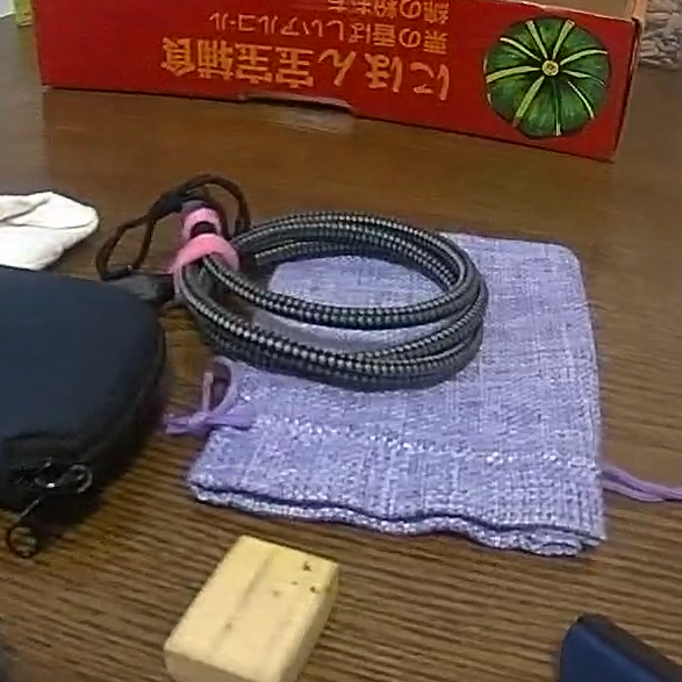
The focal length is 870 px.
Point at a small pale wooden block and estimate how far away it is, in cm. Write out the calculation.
Pixel: (244, 639)
Edge pixels: (199, 593), (310, 651)
Size in pixels = sqrt((310 - 199)**2 + (651 - 593)**2) = 125 px
True size ~ 2.3 cm
Distance = focal length * true size / size in pixels = 870 * 2.3 / 125 = 16.0 cm
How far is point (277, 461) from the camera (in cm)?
19.6
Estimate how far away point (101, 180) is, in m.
0.350
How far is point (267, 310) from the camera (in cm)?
23.5
